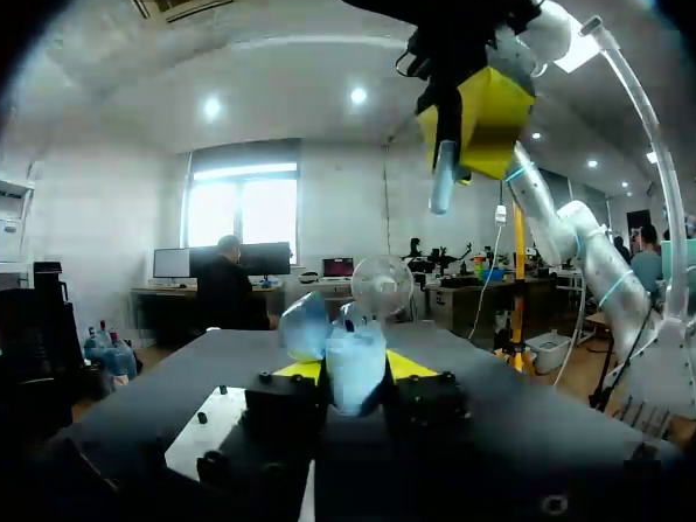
depth order the point at (221, 174) vs the point at (496, 280) - farther ... The point at (221, 174)
farther one between the point at (385, 272) and the point at (401, 199) ... The point at (401, 199)
the point at (363, 207) depth estimate ... 9.0 feet
